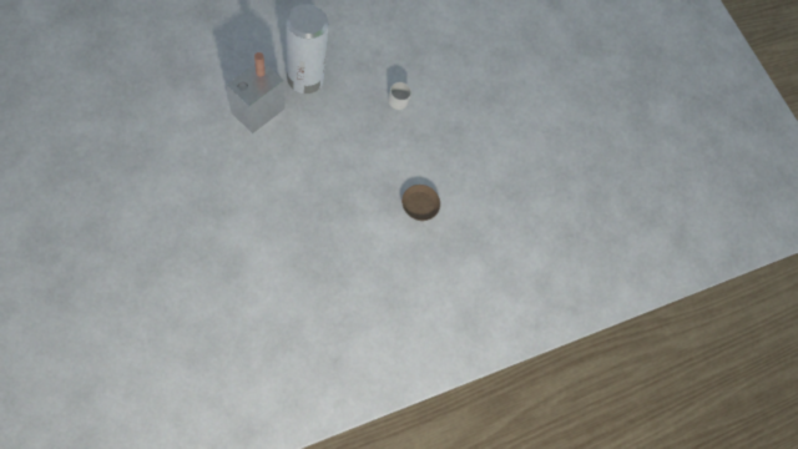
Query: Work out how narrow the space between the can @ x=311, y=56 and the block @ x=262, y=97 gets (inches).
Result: 1.1 inches.
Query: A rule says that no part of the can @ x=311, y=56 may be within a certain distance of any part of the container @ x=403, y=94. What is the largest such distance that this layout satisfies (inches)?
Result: 3.8 inches.
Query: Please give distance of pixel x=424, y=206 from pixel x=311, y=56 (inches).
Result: 9.9 inches.
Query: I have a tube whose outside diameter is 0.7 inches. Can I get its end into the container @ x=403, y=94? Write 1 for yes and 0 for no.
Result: 1
